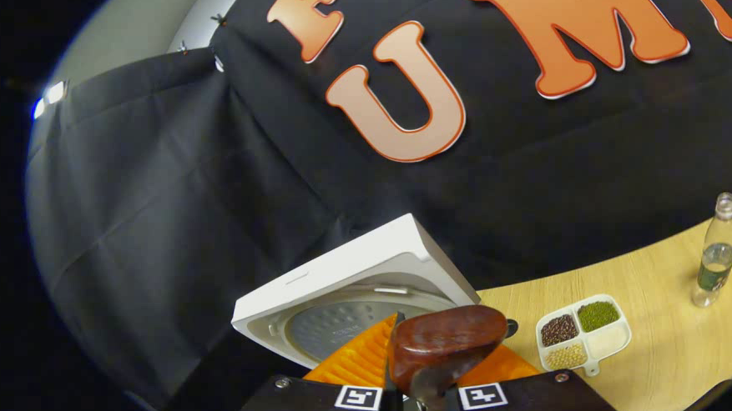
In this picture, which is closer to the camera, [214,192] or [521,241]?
[521,241]

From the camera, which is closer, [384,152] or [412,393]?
[412,393]

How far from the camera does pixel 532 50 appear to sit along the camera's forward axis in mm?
322

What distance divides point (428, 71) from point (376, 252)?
461mm

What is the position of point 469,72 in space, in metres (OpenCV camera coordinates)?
(0.184, -0.285, 0.419)

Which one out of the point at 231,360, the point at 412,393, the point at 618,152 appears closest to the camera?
the point at 412,393

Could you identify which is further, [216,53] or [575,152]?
[216,53]

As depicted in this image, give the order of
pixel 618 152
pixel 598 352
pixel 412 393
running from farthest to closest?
1. pixel 618 152
2. pixel 598 352
3. pixel 412 393

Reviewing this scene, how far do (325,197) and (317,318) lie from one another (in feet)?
2.306

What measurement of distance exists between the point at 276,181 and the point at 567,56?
0.870 metres

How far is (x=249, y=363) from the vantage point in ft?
1.623

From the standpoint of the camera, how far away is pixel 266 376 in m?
0.505

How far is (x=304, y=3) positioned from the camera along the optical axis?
0.512 meters

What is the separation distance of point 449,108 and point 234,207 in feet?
2.069

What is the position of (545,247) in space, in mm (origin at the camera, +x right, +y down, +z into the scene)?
(436, 124, 546)

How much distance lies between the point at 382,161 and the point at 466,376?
64.4 centimetres

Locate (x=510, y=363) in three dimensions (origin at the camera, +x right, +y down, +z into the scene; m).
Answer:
(0.054, 0.075, 0.080)

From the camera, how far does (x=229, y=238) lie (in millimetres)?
650

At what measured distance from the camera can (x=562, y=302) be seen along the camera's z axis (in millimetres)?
409

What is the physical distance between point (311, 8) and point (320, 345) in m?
0.795

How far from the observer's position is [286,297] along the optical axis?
0.645ft

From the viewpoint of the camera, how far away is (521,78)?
1.209 feet

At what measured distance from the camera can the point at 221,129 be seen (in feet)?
2.595
